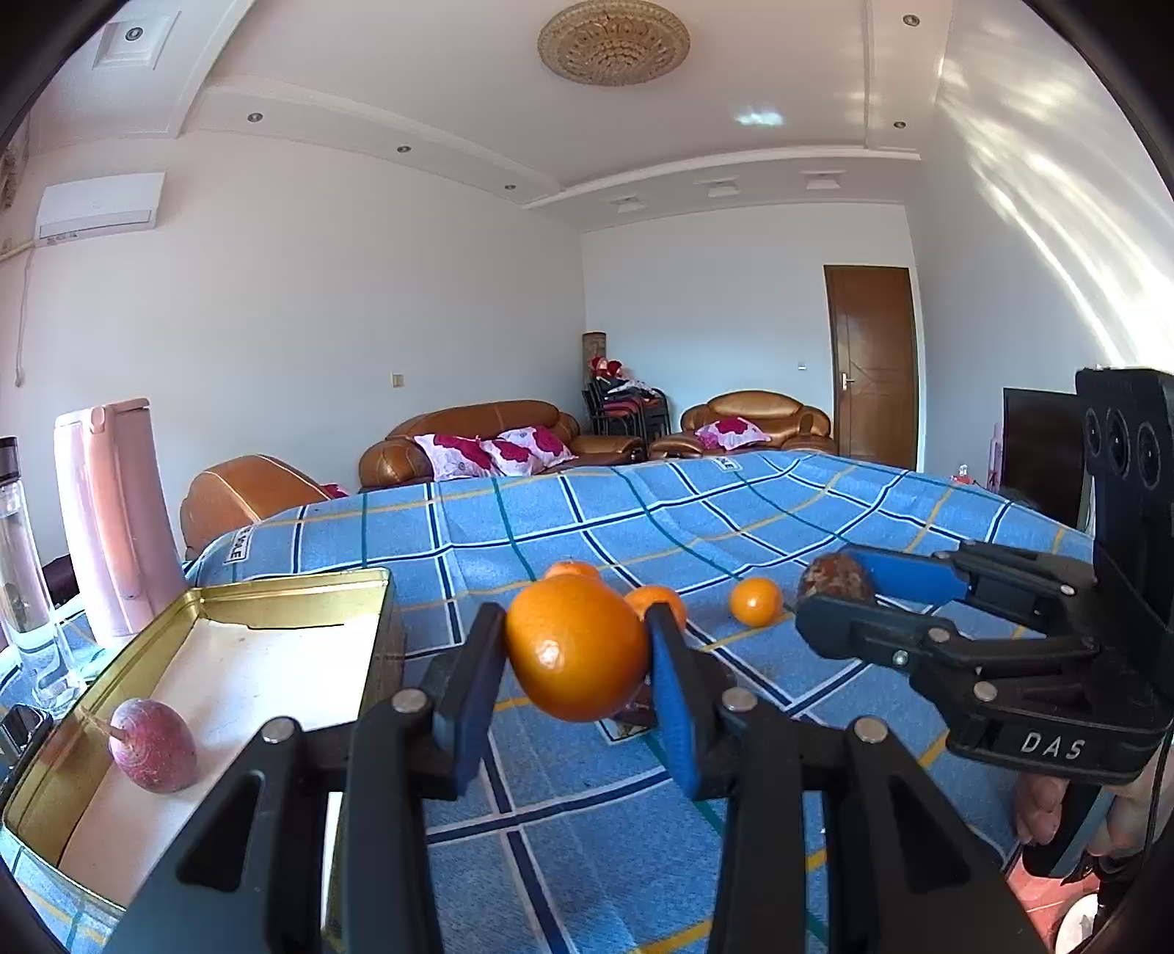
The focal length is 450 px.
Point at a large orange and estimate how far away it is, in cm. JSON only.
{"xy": [577, 643], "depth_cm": 9.8}
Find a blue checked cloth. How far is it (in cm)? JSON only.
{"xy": [572, 846], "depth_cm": 13.8}
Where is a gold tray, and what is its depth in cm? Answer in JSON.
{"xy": [307, 604], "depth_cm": 29.8}
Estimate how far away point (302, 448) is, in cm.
228.8
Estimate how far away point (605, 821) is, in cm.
15.0
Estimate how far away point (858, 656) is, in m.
0.11
